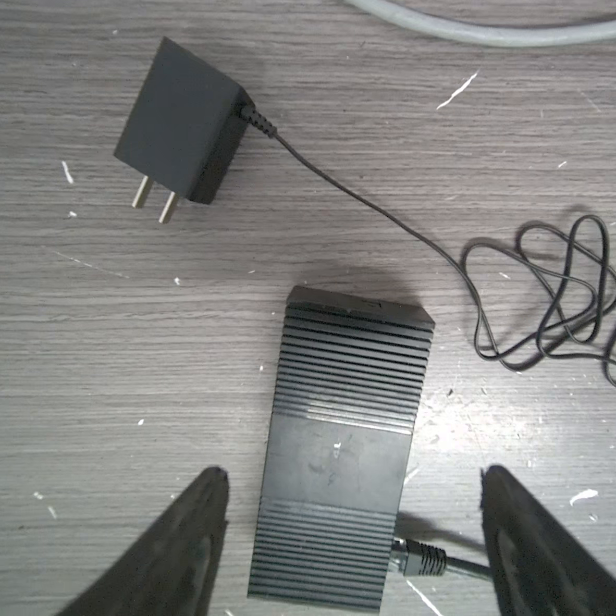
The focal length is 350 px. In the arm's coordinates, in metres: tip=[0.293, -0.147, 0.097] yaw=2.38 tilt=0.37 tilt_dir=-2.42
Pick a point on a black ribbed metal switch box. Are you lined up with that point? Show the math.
Black ribbed metal switch box: at (354, 352)
Where the gripper would land: (342, 396)
Offset right in the image ~ 0.006 m
Offset up in the image ~ 0.020 m
Image right, in the arm's axes = (cos(yaw), sin(yaw)) = (cos(2.38), sin(2.38)) = (-0.724, 0.690)
Image up, in the arm's axes = (-sin(yaw), cos(yaw)) = (-0.690, -0.724)
Move = offset right * image right + offset up * image up = 0.006 * (-0.724, 0.690) + 0.020 * (-0.690, -0.724) = (-0.018, -0.010) m
Goal = tip + move = (0.293, -0.147) + (-0.018, -0.010) = (0.275, -0.157) m
Distance to move = sqrt((-0.018)**2 + (-0.010)**2) = 0.021 m
Lined up (within 0.02 m)? 0.021 >= 0.02, so no
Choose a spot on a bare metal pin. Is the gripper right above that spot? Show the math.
Bare metal pin: at (148, 182)
Where the gripper would land: (342, 396)
Offset right in the image ~ -0.083 m
Offset up in the image ~ 0.089 m
Image right, in the arm's axes = (cos(yaw), sin(yaw)) = (cos(2.38), sin(2.38)) = (-0.724, 0.690)
Image up, in the arm's axes = (-sin(yaw), cos(yaw)) = (-0.690, -0.724)
Move = offset right * image right + offset up * image up = -0.083 * (-0.724, 0.690) + 0.089 * (-0.690, -0.724) = (-0.001, -0.122) m
Goal = tip + move = (0.293, -0.147) + (-0.001, -0.122) = (0.292, -0.269) m
Distance to move = sqrt((-0.001)**2 + (-0.122)**2) = 0.122 m
Lined up (within 0.02 m)? 0.122 >= 0.02, so no
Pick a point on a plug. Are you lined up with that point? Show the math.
Plug: at (183, 130)
Where the gripper would land: (342, 396)
Offset right in the image ~ -0.063 m
Offset up in the image ~ 0.106 m
Image right, in the arm's axes = (cos(yaw), sin(yaw)) = (cos(2.38), sin(2.38)) = (-0.724, 0.690)
Image up, in the arm's axes = (-sin(yaw), cos(yaw)) = (-0.690, -0.724)
Move = offset right * image right + offset up * image up = -0.063 * (-0.724, 0.690) + 0.106 * (-0.690, -0.724) = (-0.028, -0.120) m
Goal = tip + move = (0.293, -0.147) + (-0.028, -0.120) = (0.265, -0.267) m
Distance to move = sqrt((-0.028)**2 + (-0.120)**2) = 0.123 m
Lined up (within 0.02 m)? 0.123 >= 0.02, so no
